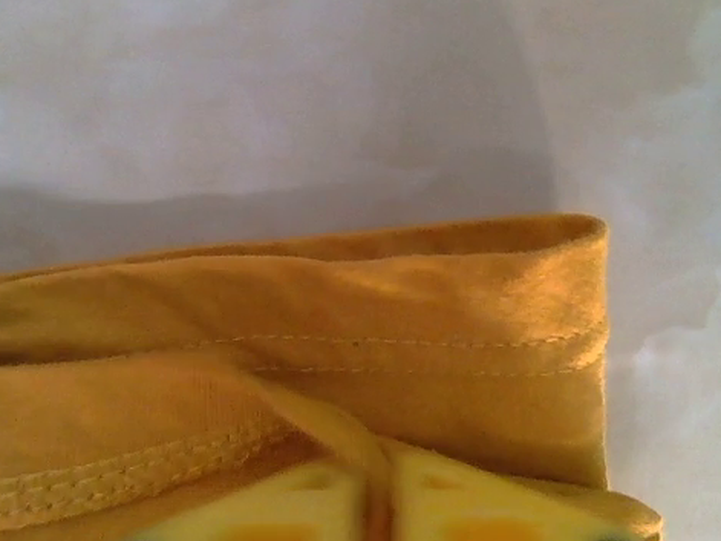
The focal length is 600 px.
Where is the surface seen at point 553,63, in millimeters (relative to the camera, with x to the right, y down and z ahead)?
(31, -33, 95)

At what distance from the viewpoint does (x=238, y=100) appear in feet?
0.318

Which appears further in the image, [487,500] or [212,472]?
[212,472]

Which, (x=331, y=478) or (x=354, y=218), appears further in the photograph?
(x=354, y=218)

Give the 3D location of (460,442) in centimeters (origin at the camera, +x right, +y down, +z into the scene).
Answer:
(1.5, 2.6, 9.3)

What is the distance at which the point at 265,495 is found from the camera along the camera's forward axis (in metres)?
0.075

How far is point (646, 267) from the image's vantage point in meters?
0.104

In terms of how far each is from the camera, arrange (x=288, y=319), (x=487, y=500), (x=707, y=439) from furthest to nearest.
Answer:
(x=707, y=439)
(x=288, y=319)
(x=487, y=500)

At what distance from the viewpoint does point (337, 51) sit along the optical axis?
0.095m

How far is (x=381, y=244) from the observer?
0.099 metres

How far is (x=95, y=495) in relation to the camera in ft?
0.301

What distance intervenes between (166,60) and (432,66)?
42mm

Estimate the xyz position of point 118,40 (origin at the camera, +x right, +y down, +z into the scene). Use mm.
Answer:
(-38, -36, 94)

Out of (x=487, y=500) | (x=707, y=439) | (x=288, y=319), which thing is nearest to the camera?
(x=487, y=500)

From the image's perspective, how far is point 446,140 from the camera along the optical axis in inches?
3.88

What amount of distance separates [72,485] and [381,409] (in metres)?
0.048

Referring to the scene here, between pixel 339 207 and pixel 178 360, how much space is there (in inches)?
1.39

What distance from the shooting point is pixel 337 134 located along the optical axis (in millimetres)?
98

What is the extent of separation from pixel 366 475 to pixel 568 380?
3.3 cm

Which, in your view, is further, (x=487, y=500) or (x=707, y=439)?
(x=707, y=439)

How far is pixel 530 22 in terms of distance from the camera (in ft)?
0.307

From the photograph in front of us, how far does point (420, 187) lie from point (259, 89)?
0.031 meters
